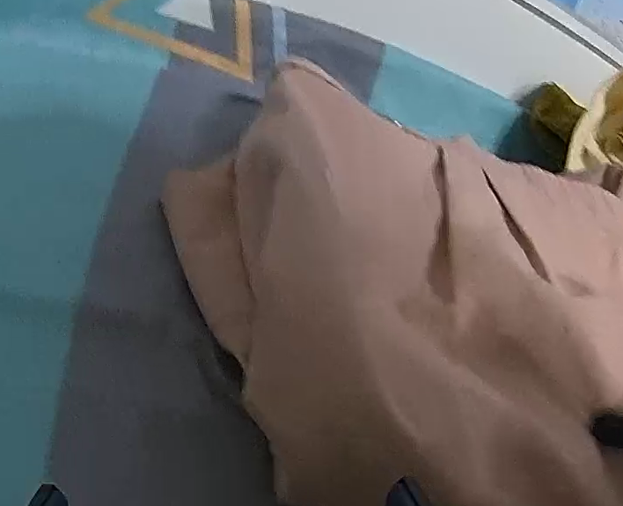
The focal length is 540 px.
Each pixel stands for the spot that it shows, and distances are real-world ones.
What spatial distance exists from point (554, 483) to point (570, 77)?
42.8cm

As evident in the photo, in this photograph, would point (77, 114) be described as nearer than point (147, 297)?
No

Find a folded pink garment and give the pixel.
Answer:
(470, 319)

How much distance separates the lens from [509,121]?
18.34 inches

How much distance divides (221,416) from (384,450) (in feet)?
0.172

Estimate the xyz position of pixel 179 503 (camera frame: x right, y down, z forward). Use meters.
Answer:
(-0.034, 0.066, 0.129)

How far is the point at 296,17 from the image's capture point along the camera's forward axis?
0.405 meters

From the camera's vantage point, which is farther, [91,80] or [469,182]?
[91,80]

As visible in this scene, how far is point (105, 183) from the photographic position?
0.225 metres

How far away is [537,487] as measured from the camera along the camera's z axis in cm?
15.1

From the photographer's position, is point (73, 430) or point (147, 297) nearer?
point (73, 430)

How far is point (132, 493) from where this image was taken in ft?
0.413

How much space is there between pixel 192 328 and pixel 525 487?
12.2 cm

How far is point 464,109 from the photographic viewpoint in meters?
0.455

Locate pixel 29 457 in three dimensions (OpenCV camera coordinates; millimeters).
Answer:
(-73, 52, 120)

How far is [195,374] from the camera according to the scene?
0.540 feet

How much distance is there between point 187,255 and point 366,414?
90mm

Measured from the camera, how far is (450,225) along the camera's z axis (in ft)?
0.697
